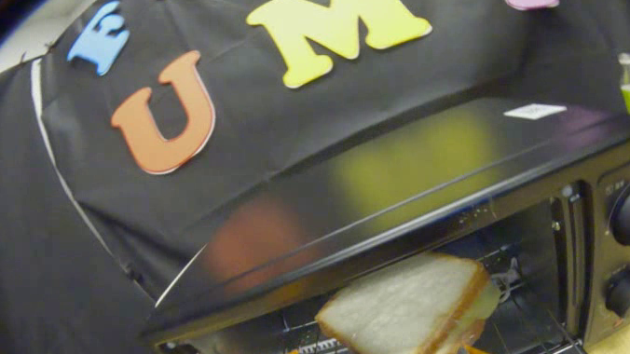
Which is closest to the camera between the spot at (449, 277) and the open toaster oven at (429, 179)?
open toaster oven at (429, 179)
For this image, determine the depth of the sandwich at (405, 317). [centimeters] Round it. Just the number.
16
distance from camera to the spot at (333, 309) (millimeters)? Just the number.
203
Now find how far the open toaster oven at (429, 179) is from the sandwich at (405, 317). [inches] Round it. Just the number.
4
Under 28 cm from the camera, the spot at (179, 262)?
no
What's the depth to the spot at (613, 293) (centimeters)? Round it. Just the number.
9
